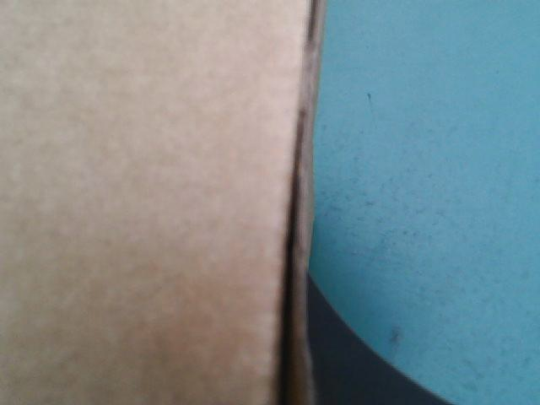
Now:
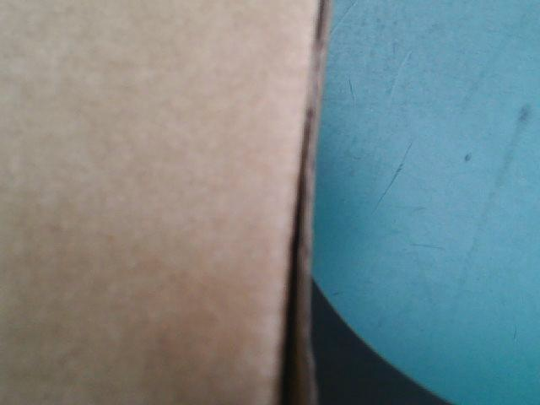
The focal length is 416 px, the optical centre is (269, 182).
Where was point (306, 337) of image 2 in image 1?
on the gripper
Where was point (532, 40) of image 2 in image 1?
[389, 266]
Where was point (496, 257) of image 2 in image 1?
out of view
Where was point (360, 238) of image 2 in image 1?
out of view
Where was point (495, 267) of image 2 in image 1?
out of view
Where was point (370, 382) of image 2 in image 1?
on the gripper
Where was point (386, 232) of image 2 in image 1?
out of view
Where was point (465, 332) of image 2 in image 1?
out of view
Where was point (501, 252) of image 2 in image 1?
out of view
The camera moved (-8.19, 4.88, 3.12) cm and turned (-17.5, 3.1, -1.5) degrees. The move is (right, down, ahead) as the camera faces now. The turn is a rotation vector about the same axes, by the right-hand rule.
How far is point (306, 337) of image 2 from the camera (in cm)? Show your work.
In image 1: it moves with the camera, so can't triangulate
Depth ≈ 7.9 cm
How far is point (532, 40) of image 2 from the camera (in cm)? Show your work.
In image 1: (389, 266)
Lens distortion: small
Without the rotation = (389, 266) rotated by (17.5, -3.1, 1.5) degrees = (363, 140)
Disparity in x = 363 - 532 = -169 px
Pixels from centre = 363 - 269 = 94 px
Depth = (focal length · move right - pixels from centre · move ahead) / disparity = (416 · (-8.19) - 94 · 3.12) / (-169) = (-3407.04 - 293.28) / (-169) = -3700.32 / (-169) = 21.9 cm
